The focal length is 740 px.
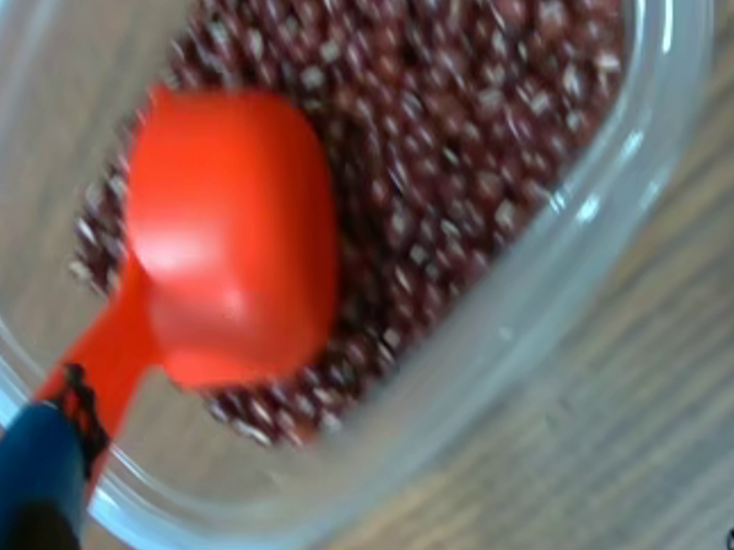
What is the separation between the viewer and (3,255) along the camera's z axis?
0.805 ft

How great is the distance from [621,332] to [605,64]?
0.237 ft

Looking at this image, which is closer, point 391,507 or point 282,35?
point 282,35

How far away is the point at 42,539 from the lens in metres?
0.085

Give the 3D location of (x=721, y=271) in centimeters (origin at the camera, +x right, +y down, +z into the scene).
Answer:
(8.2, -0.1, 16.8)

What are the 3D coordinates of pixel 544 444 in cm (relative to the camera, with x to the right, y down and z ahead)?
(4.7, 4.5, 19.4)

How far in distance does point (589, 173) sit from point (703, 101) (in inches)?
1.35

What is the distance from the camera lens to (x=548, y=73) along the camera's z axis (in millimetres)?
143

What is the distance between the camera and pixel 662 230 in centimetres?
17.1

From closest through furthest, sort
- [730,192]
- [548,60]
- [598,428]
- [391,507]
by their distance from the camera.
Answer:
[548,60]
[730,192]
[598,428]
[391,507]

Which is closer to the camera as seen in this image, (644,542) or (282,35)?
(282,35)

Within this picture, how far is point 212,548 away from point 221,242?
61 millimetres

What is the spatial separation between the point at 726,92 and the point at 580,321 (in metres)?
0.063

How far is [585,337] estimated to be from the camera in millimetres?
184

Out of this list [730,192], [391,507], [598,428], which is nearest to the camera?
[730,192]

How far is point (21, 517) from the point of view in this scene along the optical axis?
0.273ft

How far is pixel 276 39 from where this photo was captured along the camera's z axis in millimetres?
167

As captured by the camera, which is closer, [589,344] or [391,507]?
[589,344]

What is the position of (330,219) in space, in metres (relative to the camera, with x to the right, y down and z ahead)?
(-0.008, -0.012, 0.160)

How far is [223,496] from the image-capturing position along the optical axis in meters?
0.240

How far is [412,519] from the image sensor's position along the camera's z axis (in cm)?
21.5

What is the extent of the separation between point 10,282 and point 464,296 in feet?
0.540

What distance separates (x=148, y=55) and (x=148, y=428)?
12.4cm
